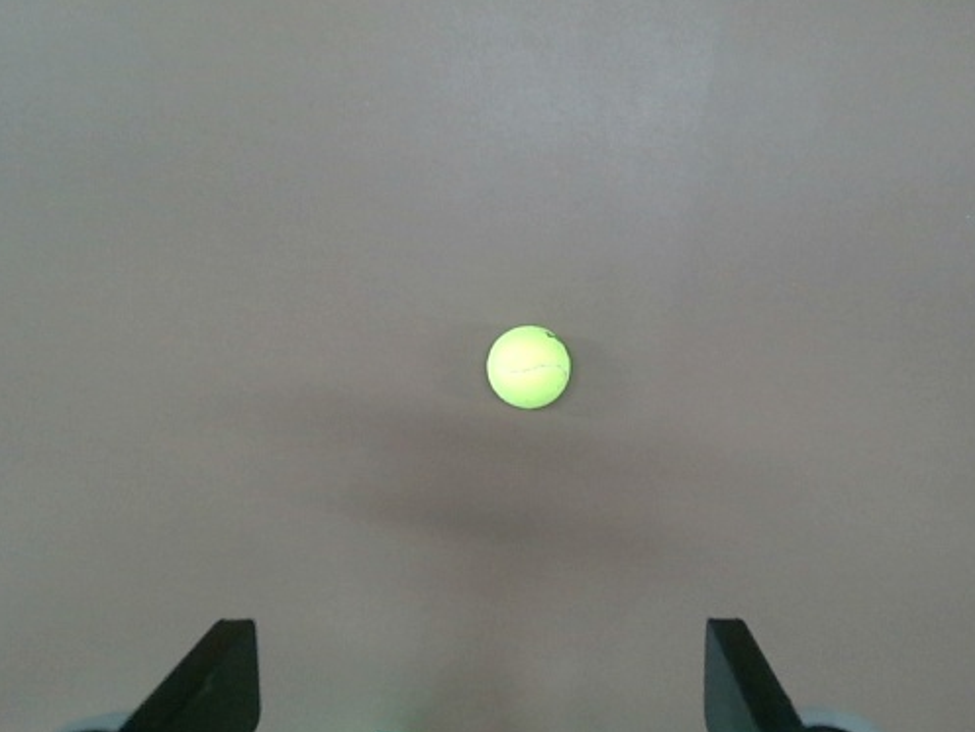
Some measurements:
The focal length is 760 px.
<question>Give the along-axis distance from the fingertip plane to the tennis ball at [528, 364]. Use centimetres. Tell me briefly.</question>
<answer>The gripper's remaining advance to be level with the tennis ball at [528, 364] is 43.0 centimetres.</answer>
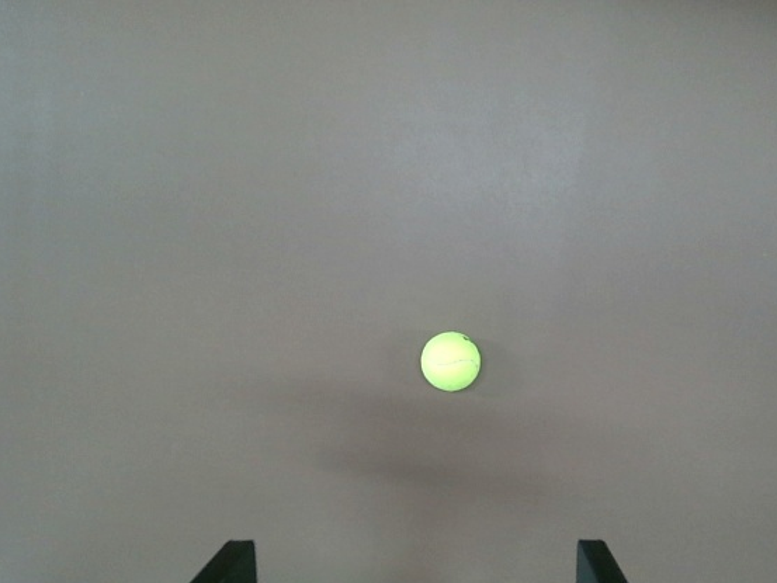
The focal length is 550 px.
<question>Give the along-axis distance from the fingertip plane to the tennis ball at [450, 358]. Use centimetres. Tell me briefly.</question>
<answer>The gripper's remaining advance to be level with the tennis ball at [450, 358] is 43.0 centimetres.</answer>
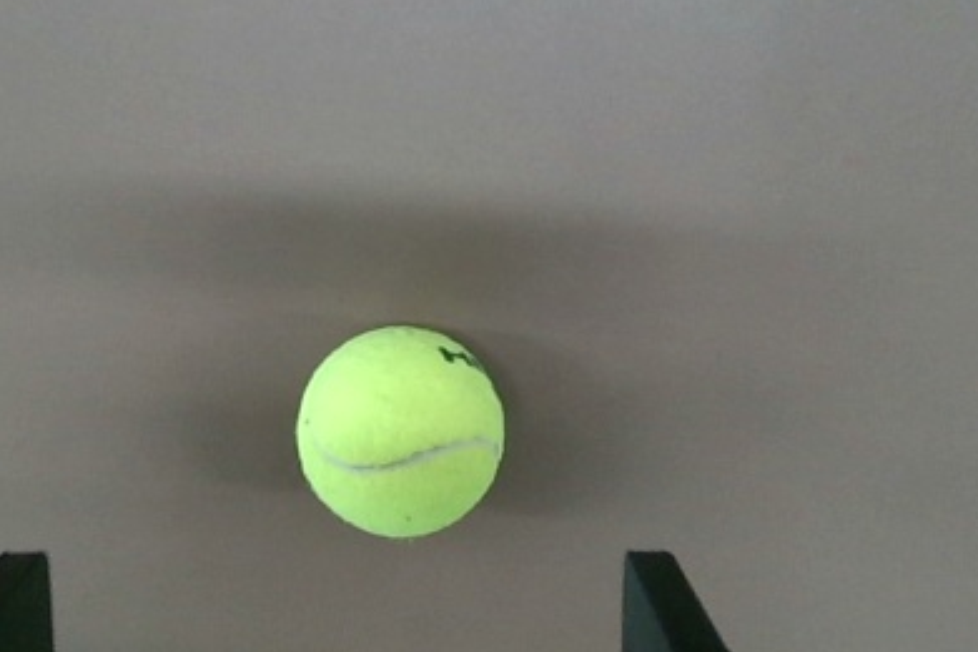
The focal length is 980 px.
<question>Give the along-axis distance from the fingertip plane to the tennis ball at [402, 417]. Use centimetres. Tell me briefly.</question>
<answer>The gripper's remaining advance to be level with the tennis ball at [402, 417] is 12.9 centimetres.</answer>
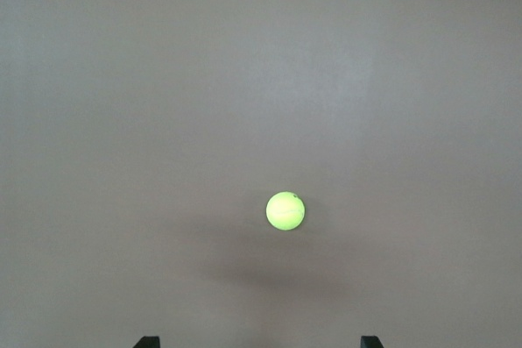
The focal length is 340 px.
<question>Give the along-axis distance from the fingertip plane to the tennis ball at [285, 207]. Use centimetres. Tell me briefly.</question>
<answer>The gripper's remaining advance to be level with the tennis ball at [285, 207] is 41.3 centimetres.</answer>
